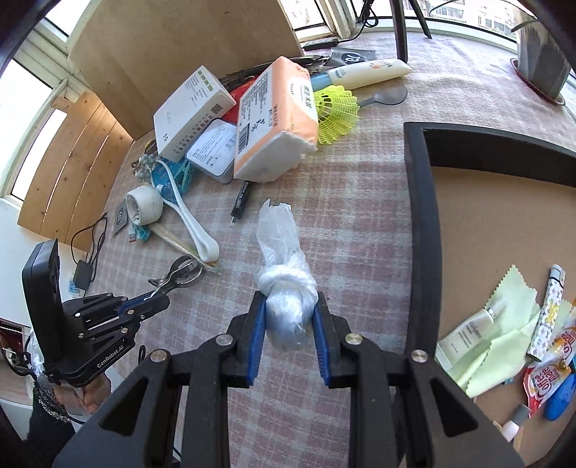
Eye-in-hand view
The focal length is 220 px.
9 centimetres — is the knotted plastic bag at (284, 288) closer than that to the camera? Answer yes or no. no
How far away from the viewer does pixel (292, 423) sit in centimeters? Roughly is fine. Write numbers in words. fourteen centimetres
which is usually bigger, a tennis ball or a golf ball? a tennis ball
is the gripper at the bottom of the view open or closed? closed on a plastic bag
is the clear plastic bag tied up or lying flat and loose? it's bunched up and looks tied in a knot.
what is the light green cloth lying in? the big black-rimmed bin
